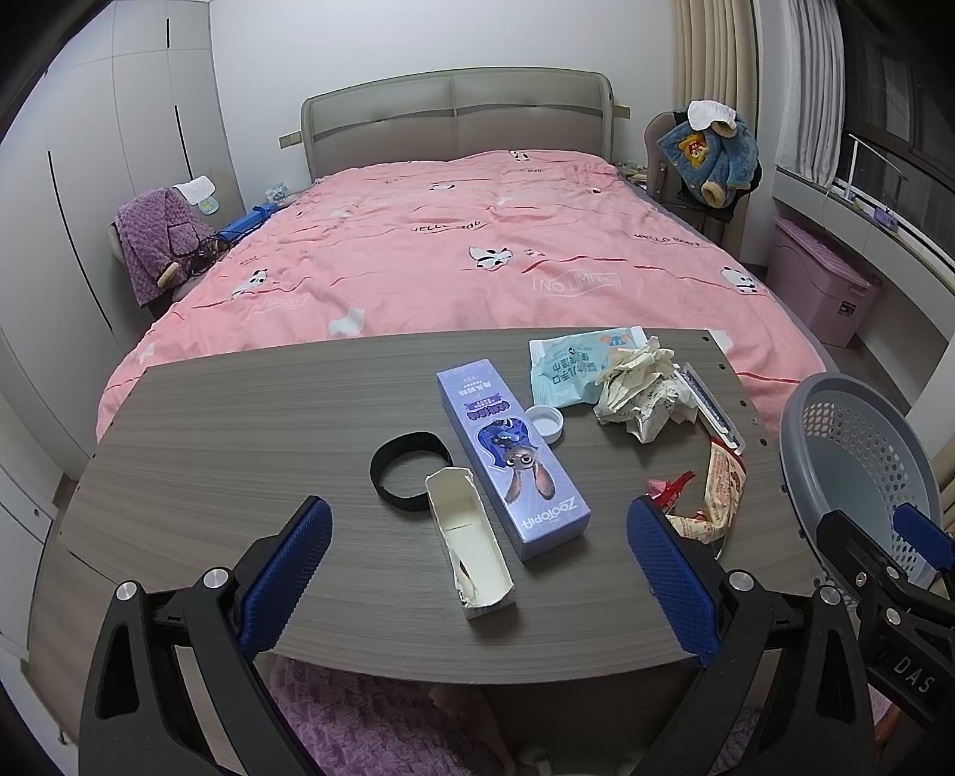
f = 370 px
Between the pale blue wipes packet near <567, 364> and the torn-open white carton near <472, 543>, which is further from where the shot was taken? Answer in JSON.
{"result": "pale blue wipes packet"}
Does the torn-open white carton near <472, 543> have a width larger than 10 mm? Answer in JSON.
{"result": true}
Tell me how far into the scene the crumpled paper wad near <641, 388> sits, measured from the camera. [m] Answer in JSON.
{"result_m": 0.24}
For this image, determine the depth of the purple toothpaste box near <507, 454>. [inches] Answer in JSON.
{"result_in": 9}
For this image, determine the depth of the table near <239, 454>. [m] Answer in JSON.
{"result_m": 0.28}
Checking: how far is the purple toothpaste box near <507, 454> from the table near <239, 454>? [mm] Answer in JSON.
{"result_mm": 237}
